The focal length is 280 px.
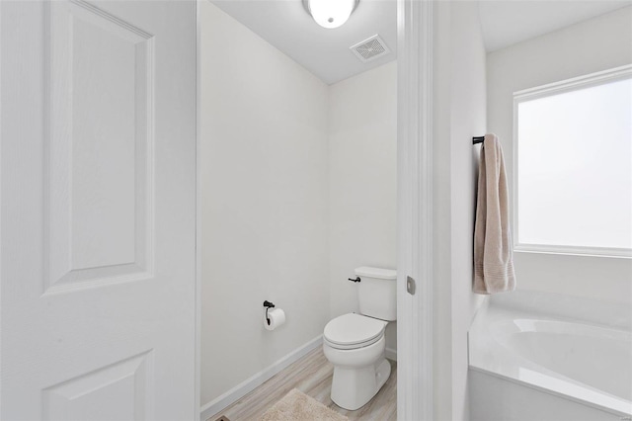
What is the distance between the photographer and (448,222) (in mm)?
1018

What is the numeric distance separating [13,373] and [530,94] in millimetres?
2893

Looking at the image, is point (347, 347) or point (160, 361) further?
point (347, 347)

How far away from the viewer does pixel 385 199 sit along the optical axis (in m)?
2.31

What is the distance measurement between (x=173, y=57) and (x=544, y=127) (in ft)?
8.18

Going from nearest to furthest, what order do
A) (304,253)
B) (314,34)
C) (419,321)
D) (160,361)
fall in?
1. (160,361)
2. (419,321)
3. (314,34)
4. (304,253)

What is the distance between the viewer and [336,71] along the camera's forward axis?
2.46 meters

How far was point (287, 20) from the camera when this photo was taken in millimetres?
1846

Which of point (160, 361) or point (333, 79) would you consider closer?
point (160, 361)

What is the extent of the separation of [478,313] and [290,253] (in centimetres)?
138

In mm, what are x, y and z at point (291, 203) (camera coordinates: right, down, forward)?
(-199, -61, 2285)

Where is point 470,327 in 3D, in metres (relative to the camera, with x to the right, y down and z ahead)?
(0.89, 0.67, 1.60)

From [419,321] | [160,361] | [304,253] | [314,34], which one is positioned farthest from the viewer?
[304,253]

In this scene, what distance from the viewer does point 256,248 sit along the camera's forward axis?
6.47 feet

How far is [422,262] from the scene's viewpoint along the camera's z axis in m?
1.00

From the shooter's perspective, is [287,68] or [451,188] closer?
[451,188]

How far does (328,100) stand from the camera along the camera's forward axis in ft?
8.86

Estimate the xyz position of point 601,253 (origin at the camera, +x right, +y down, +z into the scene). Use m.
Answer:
(1.87, 0.28, 1.81)

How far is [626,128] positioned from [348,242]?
6.68 ft

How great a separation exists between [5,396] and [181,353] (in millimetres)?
326

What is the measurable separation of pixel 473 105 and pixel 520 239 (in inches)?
48.6

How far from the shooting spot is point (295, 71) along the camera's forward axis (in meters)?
2.32

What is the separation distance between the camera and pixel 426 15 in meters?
1.01
